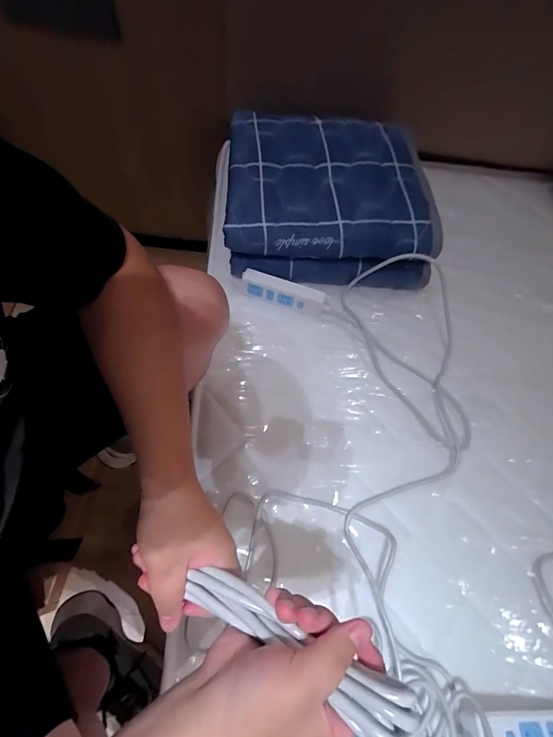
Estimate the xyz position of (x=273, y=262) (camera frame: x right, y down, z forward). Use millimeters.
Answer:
(-5, -214, 691)

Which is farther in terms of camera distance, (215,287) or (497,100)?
(497,100)

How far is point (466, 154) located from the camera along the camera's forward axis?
0.862 m

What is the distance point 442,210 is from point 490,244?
145mm

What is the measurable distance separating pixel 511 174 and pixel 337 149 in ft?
1.891

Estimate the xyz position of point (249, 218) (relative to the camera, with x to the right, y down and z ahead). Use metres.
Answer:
(-0.048, -0.270, 0.618)

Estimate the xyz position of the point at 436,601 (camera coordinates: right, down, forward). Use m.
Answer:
(0.238, 0.348, 0.511)

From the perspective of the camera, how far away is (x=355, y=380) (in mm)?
653

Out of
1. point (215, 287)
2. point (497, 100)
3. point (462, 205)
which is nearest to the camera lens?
point (215, 287)

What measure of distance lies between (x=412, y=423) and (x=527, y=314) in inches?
15.71

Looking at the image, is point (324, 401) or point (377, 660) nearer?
point (377, 660)

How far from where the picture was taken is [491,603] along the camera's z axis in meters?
0.510

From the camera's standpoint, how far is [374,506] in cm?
56.0

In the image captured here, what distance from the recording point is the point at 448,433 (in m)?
0.617

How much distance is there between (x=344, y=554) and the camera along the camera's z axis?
1.720ft

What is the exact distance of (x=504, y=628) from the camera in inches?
19.57

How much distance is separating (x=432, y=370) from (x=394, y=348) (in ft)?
0.274

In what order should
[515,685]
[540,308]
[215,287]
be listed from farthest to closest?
[540,308]
[515,685]
[215,287]

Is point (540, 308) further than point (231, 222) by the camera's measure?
Yes

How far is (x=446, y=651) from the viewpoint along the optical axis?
484 mm

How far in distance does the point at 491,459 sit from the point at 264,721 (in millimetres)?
564

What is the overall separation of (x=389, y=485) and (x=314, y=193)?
1.799 feet

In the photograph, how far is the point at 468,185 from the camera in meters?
0.909
